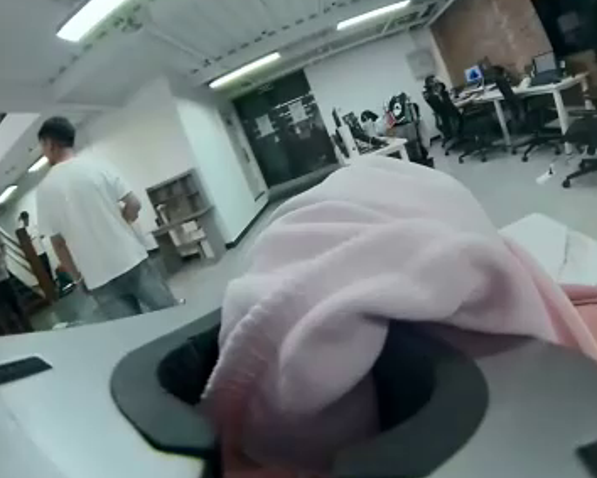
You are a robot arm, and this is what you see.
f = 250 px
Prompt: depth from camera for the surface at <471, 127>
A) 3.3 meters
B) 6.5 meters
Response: A

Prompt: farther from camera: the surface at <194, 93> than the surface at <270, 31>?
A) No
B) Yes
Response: B

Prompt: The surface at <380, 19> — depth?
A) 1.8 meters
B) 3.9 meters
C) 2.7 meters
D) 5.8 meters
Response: B

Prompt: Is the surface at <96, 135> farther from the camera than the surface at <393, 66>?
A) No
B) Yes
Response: A

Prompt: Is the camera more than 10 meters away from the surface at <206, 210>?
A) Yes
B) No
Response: B

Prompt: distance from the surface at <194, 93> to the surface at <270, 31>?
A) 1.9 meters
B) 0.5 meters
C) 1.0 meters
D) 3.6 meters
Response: A

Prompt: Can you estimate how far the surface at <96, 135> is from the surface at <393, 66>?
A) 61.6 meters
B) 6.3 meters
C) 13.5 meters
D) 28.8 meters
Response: B

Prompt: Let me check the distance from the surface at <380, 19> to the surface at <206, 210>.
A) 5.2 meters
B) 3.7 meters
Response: A

